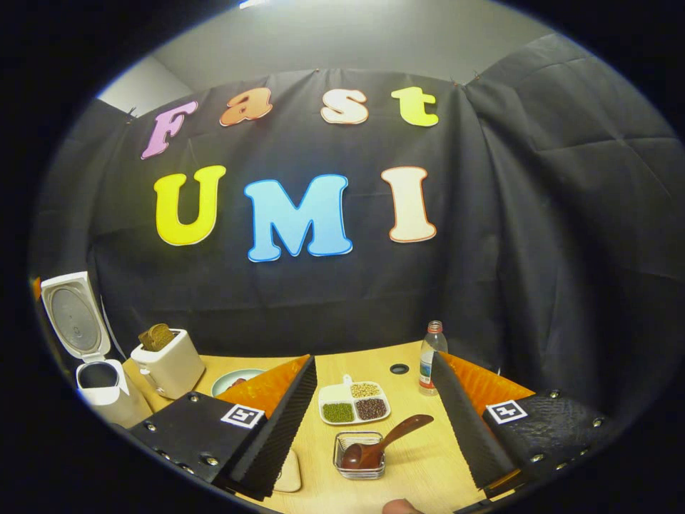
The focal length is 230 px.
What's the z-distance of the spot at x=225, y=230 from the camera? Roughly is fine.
about 0.71 m
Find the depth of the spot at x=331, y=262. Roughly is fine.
about 0.74 m
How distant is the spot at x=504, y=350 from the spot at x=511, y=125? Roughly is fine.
about 1.01 m
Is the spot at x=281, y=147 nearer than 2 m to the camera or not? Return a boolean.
true
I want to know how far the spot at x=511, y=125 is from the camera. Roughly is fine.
about 0.57 m
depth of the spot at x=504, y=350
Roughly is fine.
about 0.61 m
